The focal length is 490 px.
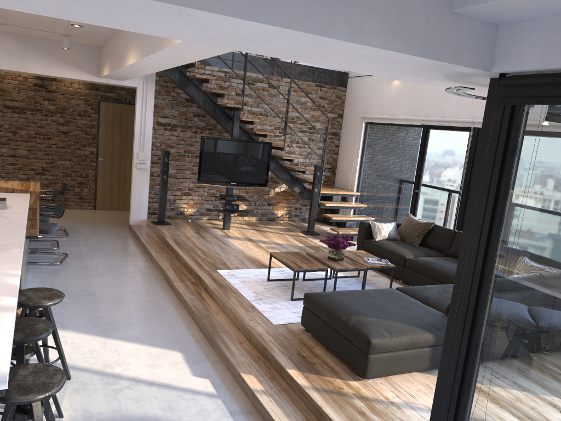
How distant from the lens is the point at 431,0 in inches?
69.6

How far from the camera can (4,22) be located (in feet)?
19.7

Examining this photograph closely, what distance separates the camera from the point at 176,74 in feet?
24.8

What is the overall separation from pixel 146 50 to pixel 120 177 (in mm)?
5873

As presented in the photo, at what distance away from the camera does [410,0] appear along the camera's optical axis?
68.0 inches

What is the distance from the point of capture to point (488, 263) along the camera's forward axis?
213 cm

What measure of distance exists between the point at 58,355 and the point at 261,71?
5.44 meters

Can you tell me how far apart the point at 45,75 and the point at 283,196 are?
4481mm

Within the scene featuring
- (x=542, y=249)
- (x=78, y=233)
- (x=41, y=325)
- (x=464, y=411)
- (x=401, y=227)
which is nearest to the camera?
(x=542, y=249)

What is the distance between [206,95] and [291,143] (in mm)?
2048

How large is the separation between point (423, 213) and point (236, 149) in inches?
122

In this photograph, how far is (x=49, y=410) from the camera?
2.46m

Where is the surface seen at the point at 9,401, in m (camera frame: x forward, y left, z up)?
(2.18, 1.21, -0.82)

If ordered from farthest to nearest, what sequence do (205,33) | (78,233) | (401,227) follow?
(78,233), (401,227), (205,33)

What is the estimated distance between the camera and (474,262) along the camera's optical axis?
2174mm

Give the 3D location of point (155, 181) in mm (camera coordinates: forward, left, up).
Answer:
(8227, 2111, 614)

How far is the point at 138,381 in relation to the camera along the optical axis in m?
3.60

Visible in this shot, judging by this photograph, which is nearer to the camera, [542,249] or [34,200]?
[542,249]

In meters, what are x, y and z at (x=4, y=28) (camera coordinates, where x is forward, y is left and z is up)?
(6.47, 3.68, 2.53)

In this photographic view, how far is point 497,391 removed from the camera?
210cm

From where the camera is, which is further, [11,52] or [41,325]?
[11,52]

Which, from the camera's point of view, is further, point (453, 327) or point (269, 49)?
point (453, 327)

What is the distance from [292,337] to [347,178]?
5.66 m
